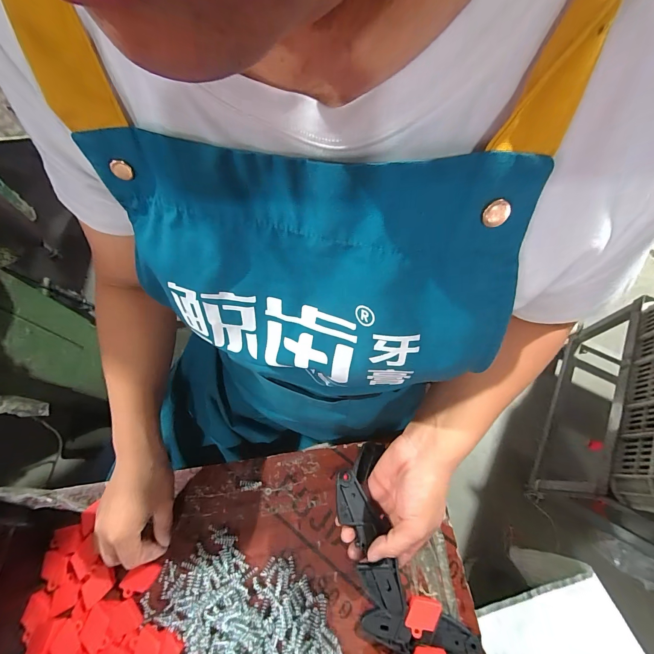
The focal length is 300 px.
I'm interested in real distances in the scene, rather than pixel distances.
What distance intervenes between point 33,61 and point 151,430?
0.320 metres

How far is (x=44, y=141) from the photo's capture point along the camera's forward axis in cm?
20.0

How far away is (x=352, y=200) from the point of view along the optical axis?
14.8 centimetres

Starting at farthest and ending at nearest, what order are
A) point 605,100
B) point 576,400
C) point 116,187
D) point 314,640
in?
1. point 576,400
2. point 314,640
3. point 116,187
4. point 605,100

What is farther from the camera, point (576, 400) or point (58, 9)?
point (576, 400)

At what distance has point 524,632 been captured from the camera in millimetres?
552

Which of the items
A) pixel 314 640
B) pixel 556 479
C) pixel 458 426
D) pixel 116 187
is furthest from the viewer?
pixel 556 479

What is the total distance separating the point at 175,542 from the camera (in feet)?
1.259

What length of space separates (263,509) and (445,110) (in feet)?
1.467

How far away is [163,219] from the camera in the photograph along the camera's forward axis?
7.78 inches

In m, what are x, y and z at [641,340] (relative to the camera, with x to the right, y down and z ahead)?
(0.875, 0.038, 0.841)

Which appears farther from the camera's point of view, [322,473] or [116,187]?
[322,473]

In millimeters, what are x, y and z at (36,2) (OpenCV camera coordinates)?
(-139, -155, 144)

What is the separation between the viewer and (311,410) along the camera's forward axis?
35.5cm

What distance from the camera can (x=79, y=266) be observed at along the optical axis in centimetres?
141.2

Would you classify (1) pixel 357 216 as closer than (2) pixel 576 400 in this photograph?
Yes

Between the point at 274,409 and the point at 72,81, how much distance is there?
13.45 inches

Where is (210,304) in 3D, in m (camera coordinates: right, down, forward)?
(-0.084, -0.016, 0.219)

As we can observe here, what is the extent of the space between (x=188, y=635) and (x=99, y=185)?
469 mm

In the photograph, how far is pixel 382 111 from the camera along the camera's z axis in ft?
0.413

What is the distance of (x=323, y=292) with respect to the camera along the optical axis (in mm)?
193

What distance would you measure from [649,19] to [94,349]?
44.07 inches

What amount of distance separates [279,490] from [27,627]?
0.308 metres
